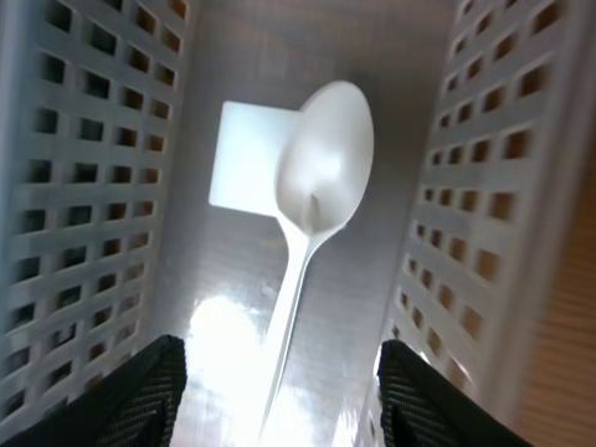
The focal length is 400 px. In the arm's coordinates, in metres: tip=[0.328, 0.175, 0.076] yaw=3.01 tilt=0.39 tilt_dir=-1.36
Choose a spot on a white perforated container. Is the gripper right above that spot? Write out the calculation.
White perforated container: pixel (529, 45)
Spot straight below the gripper: (304, 292)
Offset right in the image ≈ 0.057 m
Offset up in the image ≈ 0.076 m
Image right, in the arm's axes = (cos(yaw), sin(yaw)) = (cos(3.01), sin(3.01)) = (-0.991, 0.131)
Image up, in the arm's axes = (-sin(yaw), cos(yaw)) = (-0.131, -0.991)
Move = offset right × image right + offset up × image up = 0.057 × (-0.991, 0.131) + 0.076 × (-0.131, -0.991) = (-0.066, -0.068) m
Goal = tip + move = (0.328, 0.175) + (-0.066, -0.068) = (0.262, 0.107) m
Length of the move = √((-0.066)² + (-0.068)²) = 0.095 m
Lined up (within 0.02 m)? 0.095 ≥ 0.02, so no
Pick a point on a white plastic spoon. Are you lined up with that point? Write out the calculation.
White plastic spoon: pixel (328, 150)
Spot straight below the gripper: (304, 292)
Offset right in the image ≈ 0.010 m
Offset up in the image ≈ 0.058 m
Image right, in the arm's axes = (cos(yaw), sin(yaw)) = (cos(3.01), sin(3.01)) = (-0.991, 0.131)
Image up, in the arm's axes = (-sin(yaw), cos(yaw)) = (-0.131, -0.991)
Move = offset right × image right + offset up × image up = 0.010 × (-0.991, 0.131) + 0.058 × (-0.131, -0.991) = (-0.018, -0.056) m
Goal = tip + move = (0.328, 0.175) + (-0.018, -0.056) = (0.310, 0.119) m
Length of the move = √((-0.018)² + (-0.056)²) = 0.059 m
Lined up (within 0.02 m)? 0.059 ≥ 0.02, so no
